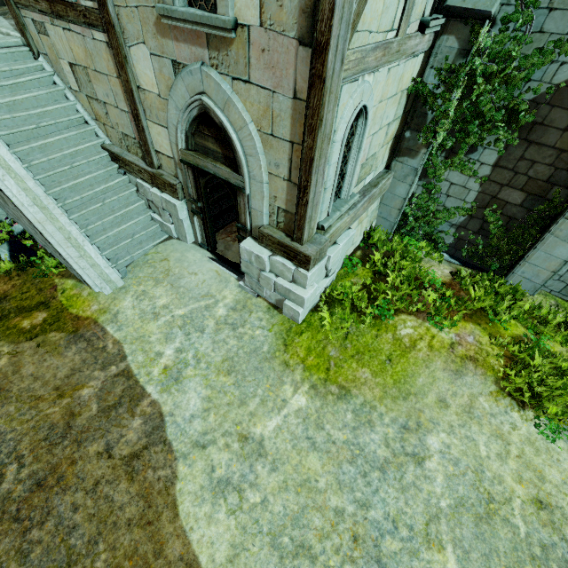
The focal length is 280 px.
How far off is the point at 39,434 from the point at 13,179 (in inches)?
210

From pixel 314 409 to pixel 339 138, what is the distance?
4680 mm

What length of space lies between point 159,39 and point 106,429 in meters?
6.50

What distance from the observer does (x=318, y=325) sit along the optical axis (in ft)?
20.7

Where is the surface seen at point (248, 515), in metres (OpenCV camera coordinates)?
(-0.52, 3.41, 4.19)

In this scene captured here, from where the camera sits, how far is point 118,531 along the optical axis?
4000 mm

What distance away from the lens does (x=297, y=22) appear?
3.24 metres

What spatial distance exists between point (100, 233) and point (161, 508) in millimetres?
6039

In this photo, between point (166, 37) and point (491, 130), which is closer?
point (166, 37)

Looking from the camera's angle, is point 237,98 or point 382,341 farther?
point 382,341

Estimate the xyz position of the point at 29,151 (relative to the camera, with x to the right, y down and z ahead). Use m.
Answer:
(-5.91, -3.09, 6.61)

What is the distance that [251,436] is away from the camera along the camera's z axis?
4.88 meters

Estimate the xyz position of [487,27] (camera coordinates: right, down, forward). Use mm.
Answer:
(3692, -4658, 5148)

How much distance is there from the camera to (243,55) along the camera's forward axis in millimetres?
3869

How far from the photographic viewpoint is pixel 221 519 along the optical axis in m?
4.14

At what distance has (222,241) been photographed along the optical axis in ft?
25.6

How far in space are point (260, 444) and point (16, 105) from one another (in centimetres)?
926

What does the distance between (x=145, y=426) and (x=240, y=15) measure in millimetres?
6265

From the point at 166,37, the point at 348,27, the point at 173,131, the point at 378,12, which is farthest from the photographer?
the point at 173,131

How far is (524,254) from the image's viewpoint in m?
6.65

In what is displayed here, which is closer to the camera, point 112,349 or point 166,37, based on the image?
point 166,37

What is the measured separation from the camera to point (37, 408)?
16.4 feet

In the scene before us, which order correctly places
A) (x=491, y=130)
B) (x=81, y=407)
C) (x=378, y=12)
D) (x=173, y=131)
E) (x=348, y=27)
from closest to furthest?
(x=348, y=27) → (x=378, y=12) → (x=81, y=407) → (x=173, y=131) → (x=491, y=130)
